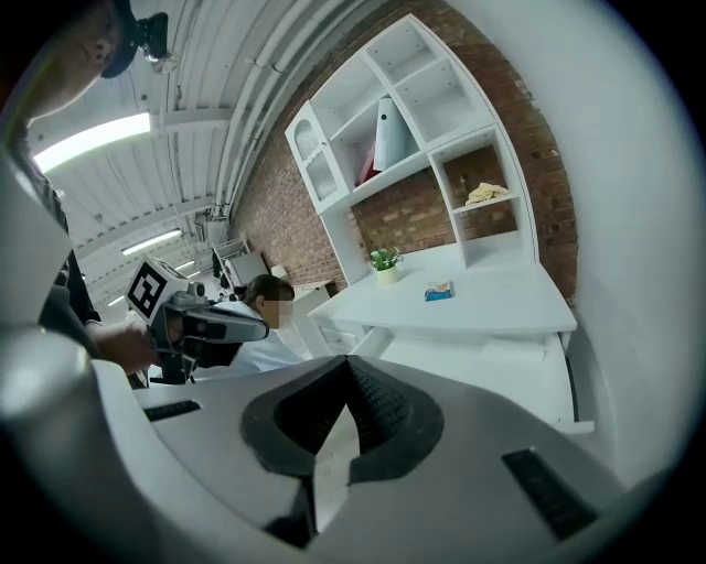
Prompt: depth from camera for the white drawer seen at <485, 368>
Round it. Spell it out.
Response: Thirty-two centimetres.

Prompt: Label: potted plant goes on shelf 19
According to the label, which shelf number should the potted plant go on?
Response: Shelf 19

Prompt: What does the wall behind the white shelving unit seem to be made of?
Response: It seems to be made of brick.

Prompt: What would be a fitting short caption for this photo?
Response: Gripper facing a white desk with shelves

Prompt: How far is it from the spot at <287, 142> over to the spot at <435, 205>? Round it. Spell it out.
Response: One hundred fifty-six centimetres.

Prompt: Compute the norm of the vector from the white drawer seen at <485, 368> to the spot at <373, 142>. Round it. Spell it out.
Response: One hundred fifteen centimetres.

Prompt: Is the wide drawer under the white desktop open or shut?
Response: The wide drawer is open.

